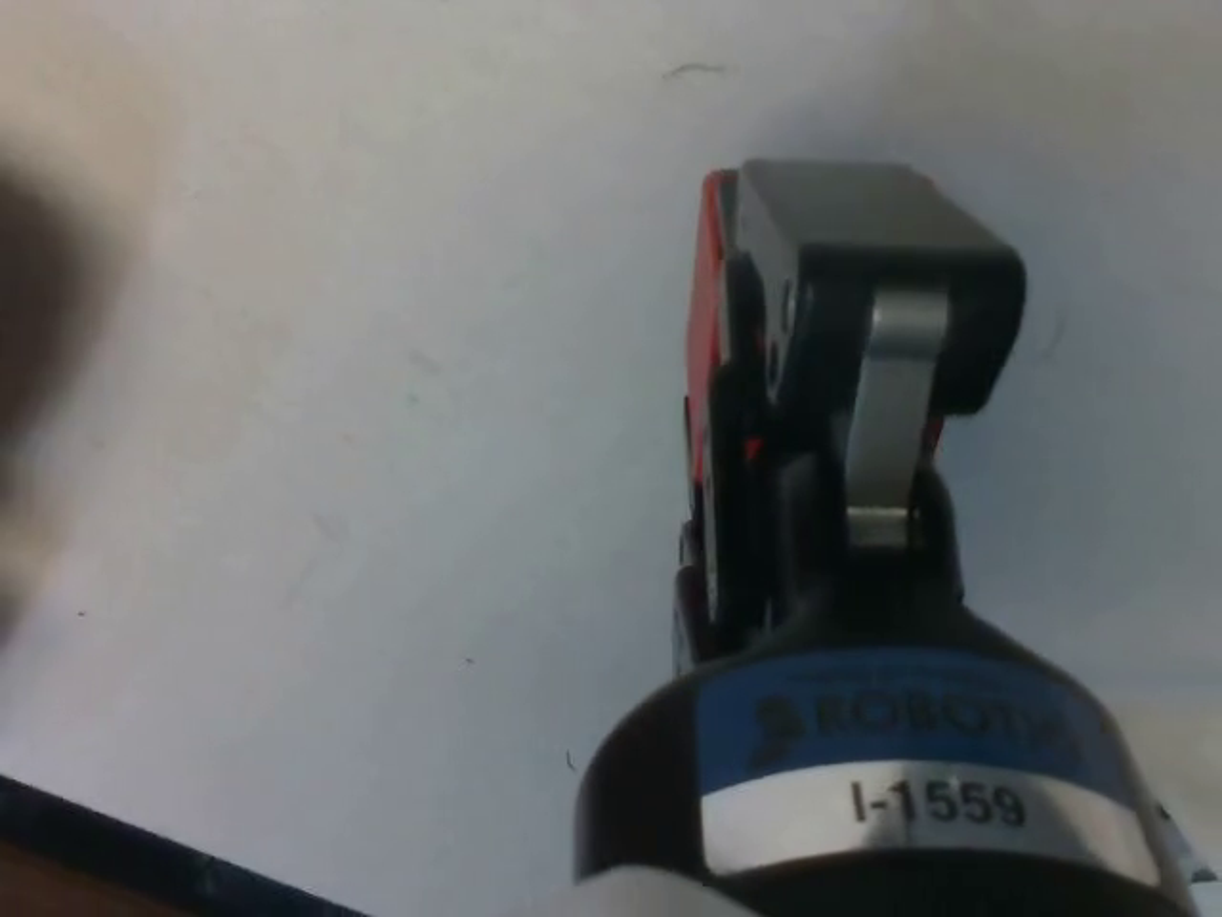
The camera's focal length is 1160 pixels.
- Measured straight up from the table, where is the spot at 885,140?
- Approx. 0 mm
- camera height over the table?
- Approx. 278 mm
